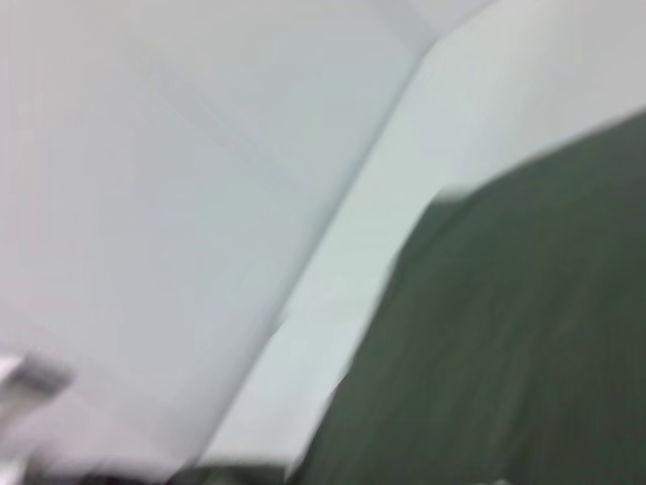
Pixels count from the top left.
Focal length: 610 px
- Depth check: is the spot at 62,456 in front of the spot at 206,112 from the camera's point of view?
a) Yes
b) No
- a
- Is it the case that the spot at 112,196 is closer to the camera than the spot at 348,66?
a) Yes
b) No
- a
- How far is the spot at 348,66 from the spot at 206,112?
a) 513 mm
b) 294 mm
- b
- Has the spot at 254,401 got more than 1000 mm of space between it and the camera?
a) Yes
b) No
- b
- Depth reading at the spot at 374,70?
a) 1143 mm
b) 2455 mm
- a
- Determine whether the spot at 286,290 is positioned at a distance of less than 700 mm from the camera.
a) Yes
b) No
- b
